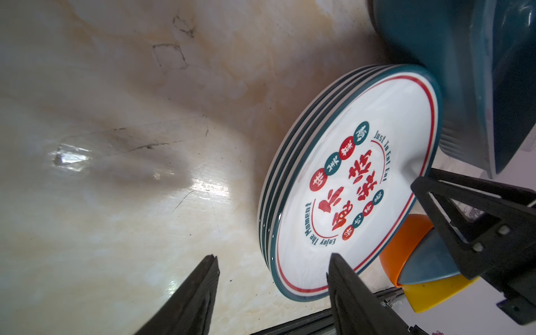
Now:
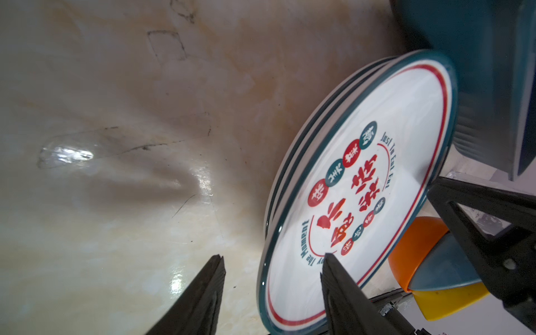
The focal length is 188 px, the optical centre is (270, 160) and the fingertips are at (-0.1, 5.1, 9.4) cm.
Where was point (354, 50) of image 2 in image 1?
[339, 59]
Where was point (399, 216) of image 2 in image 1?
[395, 210]
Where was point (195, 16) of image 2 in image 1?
[194, 31]
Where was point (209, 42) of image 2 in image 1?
[207, 53]
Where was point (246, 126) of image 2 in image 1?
[240, 127]
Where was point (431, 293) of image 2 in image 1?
[418, 286]
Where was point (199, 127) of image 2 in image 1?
[198, 128]
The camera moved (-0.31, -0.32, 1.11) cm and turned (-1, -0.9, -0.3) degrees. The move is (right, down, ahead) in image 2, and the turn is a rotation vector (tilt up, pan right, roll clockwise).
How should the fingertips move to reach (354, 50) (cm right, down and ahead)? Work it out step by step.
In image 1: (339, 59)
Lens distortion: small
Without the rotation = (339, 59) rotated by (1, 0.9, 0.3) degrees = (344, 54)
Shift in x = 344 - 354 = -10 px
Pixels from centre = 344 - 270 = 74 px
Depth = (focal length · move right - pixels from centre · move ahead) / shift = (188 · (-0.31) - 74 · 1.11) / (-10) = (-58.28 - 82.14) / (-10) = -140.42 / (-10) = 14.0 cm
Right of the camera ≈ 6.3 cm
Down from the camera ≈ -7.7 cm
Offset = (right, down, depth) - fingertips = (6.3, -7.7, 14.0) - (-0.1, 5.1, 9.4) = (6.4, -12.8, 4.6) cm
If I closed now, would that point be between the fingertips? no
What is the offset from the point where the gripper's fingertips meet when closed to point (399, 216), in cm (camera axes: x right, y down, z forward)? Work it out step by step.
In image 1: (395, 210)
Lens distortion: small
Without the rotation = (395, 210) rotated by (1, 0.9, 0.3) degrees = (398, 208)
Shift in y = 208 - 216 = -8 px, too small to triangulate
Estimated depth ≈ 19.9 cm
Right of the camera ≈ 13.7 cm
Down from the camera ≈ 5.6 cm
Offset = (right, down, depth) - fingertips = (13.7, 5.6, 19.9) - (-0.1, 5.1, 9.4) = (13.8, 0.5, 10.5) cm
If I closed now, would that point be between the fingertips? no
